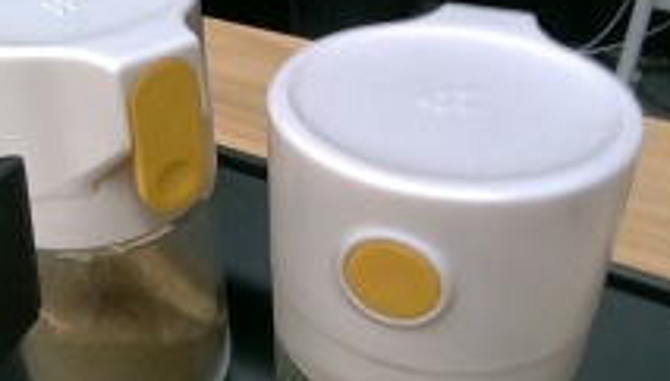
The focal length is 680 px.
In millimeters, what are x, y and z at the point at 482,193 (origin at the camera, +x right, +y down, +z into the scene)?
(19, 0, 91)

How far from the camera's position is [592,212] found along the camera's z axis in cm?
9.7

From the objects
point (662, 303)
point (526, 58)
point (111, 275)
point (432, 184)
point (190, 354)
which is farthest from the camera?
point (662, 303)

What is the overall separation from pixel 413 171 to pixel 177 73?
55 mm

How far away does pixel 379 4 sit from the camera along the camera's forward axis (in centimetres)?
173.7

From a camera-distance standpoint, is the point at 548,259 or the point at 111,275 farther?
the point at 111,275

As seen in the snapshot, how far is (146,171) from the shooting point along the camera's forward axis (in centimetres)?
13.1

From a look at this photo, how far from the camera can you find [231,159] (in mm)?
314

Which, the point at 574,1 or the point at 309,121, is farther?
the point at 574,1

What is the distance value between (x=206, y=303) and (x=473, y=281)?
4.21 inches

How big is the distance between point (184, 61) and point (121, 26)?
0.016 m

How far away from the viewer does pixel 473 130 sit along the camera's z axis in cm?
10.2

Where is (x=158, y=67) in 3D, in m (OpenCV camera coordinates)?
(-0.032, -0.023, 0.122)

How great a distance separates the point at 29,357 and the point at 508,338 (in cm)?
13.6

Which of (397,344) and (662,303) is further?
(662,303)

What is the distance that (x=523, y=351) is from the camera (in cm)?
10.7

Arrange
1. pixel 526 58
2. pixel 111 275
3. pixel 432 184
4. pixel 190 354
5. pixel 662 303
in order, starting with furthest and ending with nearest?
pixel 662 303 → pixel 190 354 → pixel 111 275 → pixel 526 58 → pixel 432 184

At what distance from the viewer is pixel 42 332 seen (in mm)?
171

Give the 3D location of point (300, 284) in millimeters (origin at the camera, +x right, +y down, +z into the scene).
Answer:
(-6, 15, 111)

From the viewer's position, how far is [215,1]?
1.431 m

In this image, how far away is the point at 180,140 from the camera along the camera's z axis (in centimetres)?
13.3

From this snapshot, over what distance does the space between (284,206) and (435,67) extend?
0.119ft

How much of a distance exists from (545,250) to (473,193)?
14 millimetres
